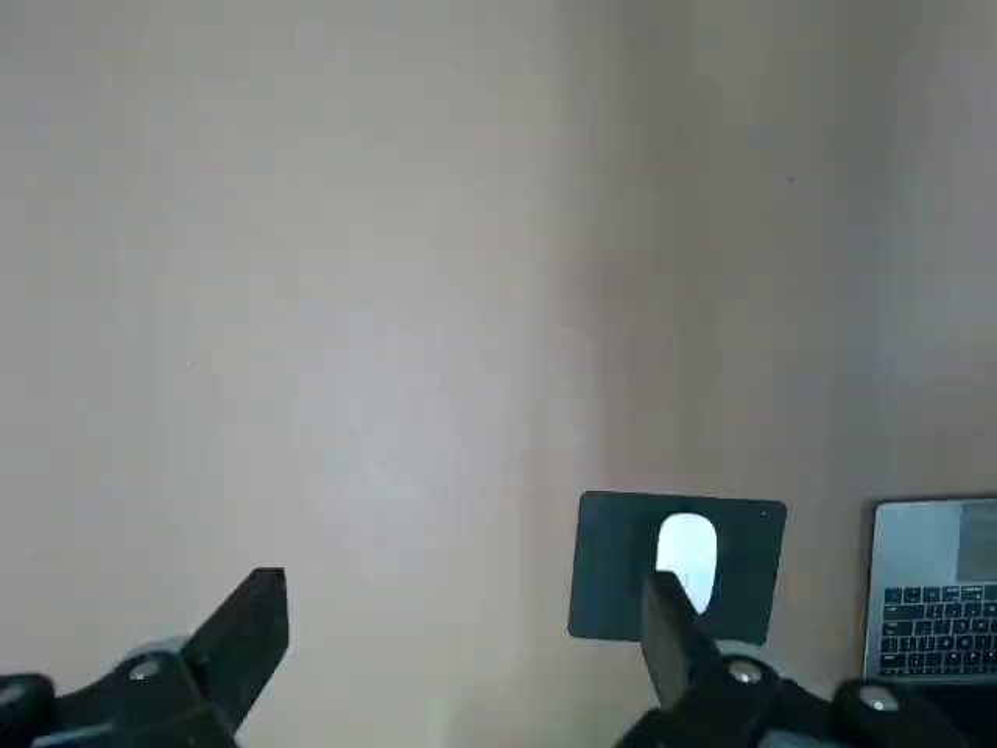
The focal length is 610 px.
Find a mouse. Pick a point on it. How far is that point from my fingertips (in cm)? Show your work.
Where the fingertips would meet: at (469, 578), depth ≈ 15.6 cm
Mouse: at (684, 552), depth ≈ 59.7 cm
Ahead = object depth − fingertip depth = 59.7 − 15.6 = 44.1 cm
Right of the fingertips ≈ 19.0 cm
Down from the fingertips ≈ 11.8 cm
Total distance = √(ahead² + right² + down²) = √(44.1² + 19.0² + 11.8²) = 49.4 cm
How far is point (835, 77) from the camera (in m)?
0.526
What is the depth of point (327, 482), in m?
0.600
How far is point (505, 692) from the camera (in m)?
0.638
